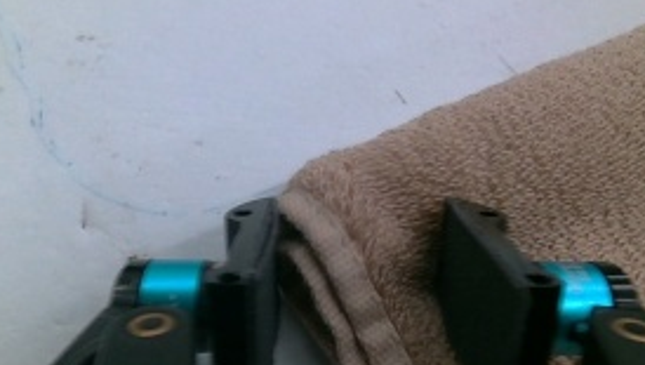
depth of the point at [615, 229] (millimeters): 114
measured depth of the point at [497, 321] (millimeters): 76
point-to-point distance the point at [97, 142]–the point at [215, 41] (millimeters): 46
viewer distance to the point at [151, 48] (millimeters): 140
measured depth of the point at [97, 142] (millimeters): 120
